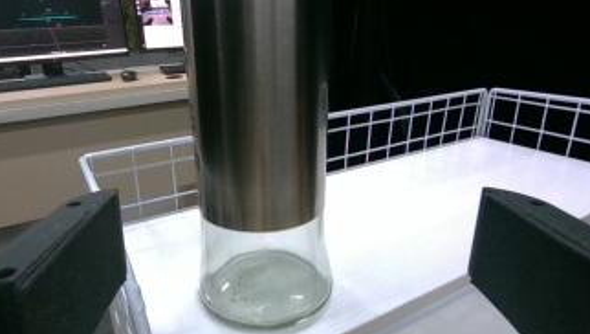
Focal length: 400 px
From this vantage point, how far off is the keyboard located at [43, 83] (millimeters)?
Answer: Close to 1371 millimeters.
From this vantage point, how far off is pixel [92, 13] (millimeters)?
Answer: Close to 1515 millimeters.
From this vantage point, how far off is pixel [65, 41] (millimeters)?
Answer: Close to 1486 millimeters.
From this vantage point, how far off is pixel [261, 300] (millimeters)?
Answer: Close to 163 millimeters.
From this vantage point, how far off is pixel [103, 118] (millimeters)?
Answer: Close to 1307 millimeters.
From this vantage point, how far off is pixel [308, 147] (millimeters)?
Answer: Close to 151 millimeters.
